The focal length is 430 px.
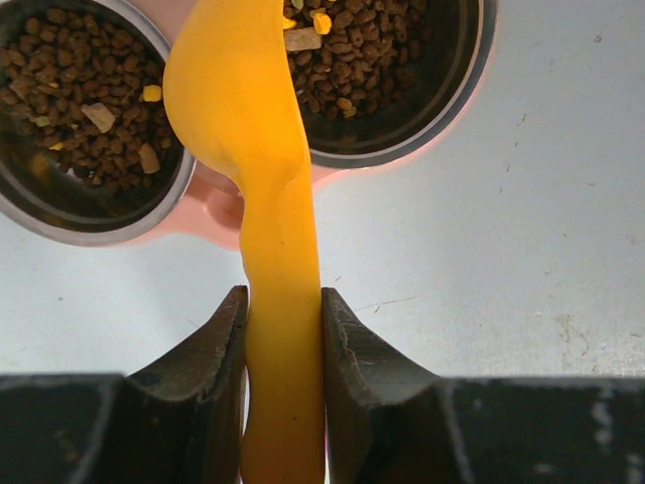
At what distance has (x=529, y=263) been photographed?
0.309 metres

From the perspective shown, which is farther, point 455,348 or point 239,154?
point 455,348

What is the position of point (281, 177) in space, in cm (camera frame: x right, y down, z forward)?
(-1.2, -1.9, 12.8)

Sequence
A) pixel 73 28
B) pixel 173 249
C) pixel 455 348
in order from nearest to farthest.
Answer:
pixel 73 28, pixel 173 249, pixel 455 348

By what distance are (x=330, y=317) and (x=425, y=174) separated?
0.634ft

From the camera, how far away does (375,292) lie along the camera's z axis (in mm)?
313

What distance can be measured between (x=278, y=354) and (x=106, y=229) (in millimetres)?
168

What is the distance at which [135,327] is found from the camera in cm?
31.4

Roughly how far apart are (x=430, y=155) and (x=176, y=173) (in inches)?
6.19

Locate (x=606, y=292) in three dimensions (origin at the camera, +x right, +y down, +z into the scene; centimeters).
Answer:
(20.2, 3.6, 31.9)

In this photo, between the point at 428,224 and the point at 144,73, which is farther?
the point at 428,224

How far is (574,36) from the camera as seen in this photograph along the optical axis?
0.855 feet

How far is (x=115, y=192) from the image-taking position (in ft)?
0.851

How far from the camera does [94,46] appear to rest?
0.716 feet

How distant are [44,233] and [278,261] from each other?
185 mm

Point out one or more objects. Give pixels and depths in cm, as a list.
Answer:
- orange scoop (234, 91): 12.8 cm

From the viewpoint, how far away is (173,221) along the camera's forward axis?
235 mm

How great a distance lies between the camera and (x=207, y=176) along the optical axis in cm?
24.0
